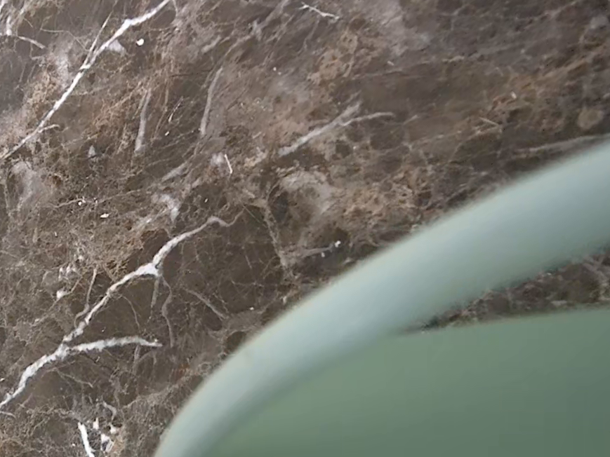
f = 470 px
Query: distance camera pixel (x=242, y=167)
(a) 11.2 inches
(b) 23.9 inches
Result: a
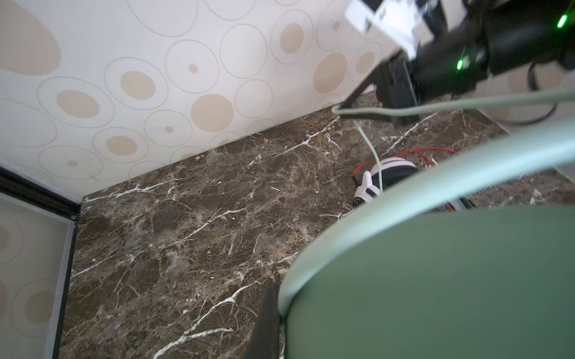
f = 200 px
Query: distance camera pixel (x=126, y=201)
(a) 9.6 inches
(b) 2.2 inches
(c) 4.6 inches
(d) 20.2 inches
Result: d
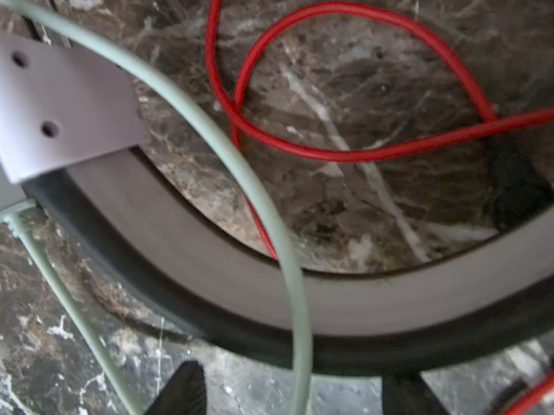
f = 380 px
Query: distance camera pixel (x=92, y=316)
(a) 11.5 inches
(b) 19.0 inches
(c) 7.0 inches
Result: c
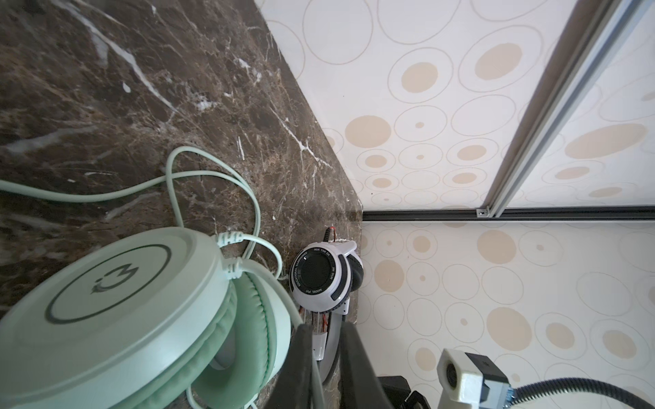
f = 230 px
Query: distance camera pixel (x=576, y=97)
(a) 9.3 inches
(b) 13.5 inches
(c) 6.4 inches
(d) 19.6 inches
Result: b
